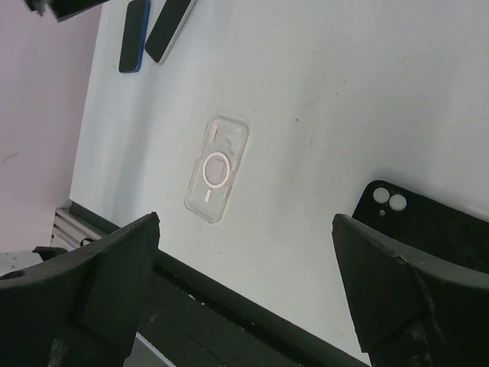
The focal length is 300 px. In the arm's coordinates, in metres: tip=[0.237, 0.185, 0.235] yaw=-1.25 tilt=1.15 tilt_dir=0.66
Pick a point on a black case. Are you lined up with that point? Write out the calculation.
Black case: at (428, 229)
Going straight down, the gripper lands at: (368, 223)
Gap right in the image: about 0.056 m
Gap up in the image: about -0.007 m
Image right, in the arm's axes = (cos(yaw), sin(yaw)) = (cos(-1.25), sin(-1.25)) = (0.315, -0.949)
Image up, in the arm's axes = (-sin(yaw), cos(yaw)) = (0.949, 0.315)
Move = gap right * image right + gap up * image up = 0.056 * (0.315, -0.949) + (-0.007) * (0.949, 0.315) = (0.011, -0.055) m
Goal = tip + move = (0.237, 0.185) + (0.011, -0.055) = (0.248, 0.130) m
Length of the move = sqrt(0.011^2 + (-0.055)^2) = 0.056 m
Lined up (within 0.02 m)? 0.056 >= 0.02, so no
